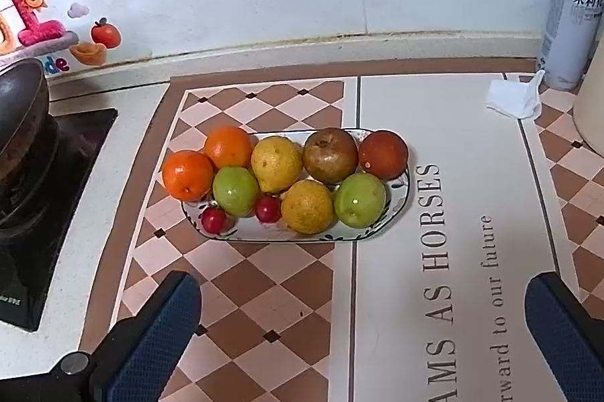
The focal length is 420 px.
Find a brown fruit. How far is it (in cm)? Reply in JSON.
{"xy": [329, 155], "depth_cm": 45.8}
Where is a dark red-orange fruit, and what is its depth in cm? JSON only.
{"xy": [383, 154], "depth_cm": 44.9}
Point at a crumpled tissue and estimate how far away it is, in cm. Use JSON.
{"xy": [516, 96], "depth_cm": 56.4}
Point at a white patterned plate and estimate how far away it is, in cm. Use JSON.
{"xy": [396, 192], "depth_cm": 47.1}
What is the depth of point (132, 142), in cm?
58.5
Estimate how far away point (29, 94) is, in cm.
51.8
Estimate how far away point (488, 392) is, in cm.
34.1
